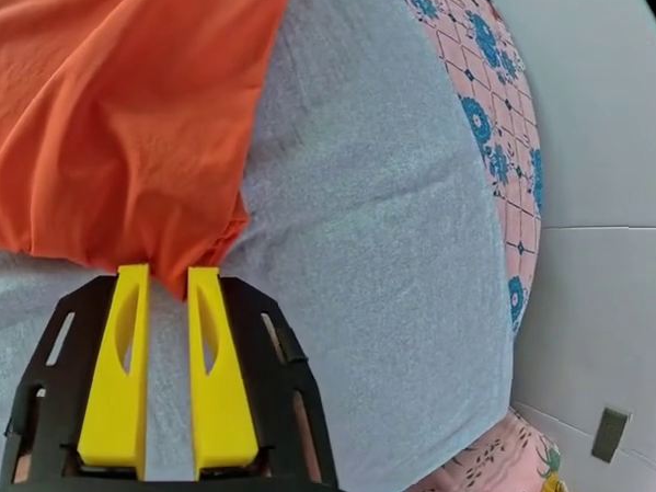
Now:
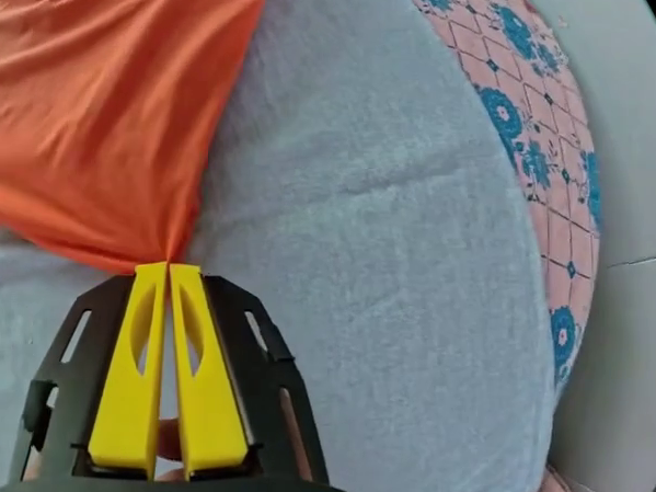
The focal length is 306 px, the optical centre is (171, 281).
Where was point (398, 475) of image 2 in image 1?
[412, 419]
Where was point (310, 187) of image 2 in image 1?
[348, 195]
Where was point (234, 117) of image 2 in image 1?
[276, 119]
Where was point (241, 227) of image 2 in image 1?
[294, 236]
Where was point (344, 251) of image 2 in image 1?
[375, 252]
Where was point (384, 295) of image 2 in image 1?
[403, 285]
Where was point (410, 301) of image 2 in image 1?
[419, 288]
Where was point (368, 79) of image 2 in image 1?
[385, 88]
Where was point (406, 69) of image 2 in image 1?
[412, 80]
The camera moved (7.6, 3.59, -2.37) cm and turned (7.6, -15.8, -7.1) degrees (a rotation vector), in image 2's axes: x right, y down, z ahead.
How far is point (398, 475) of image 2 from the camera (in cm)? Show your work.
Same point in image 1: (412, 419)
Lens distortion: too large to triangulate
Depth ≈ 13.1 cm
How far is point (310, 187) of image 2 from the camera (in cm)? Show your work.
Same point in image 1: (348, 195)
Lens distortion: too large to triangulate
Depth ≈ 15.6 cm
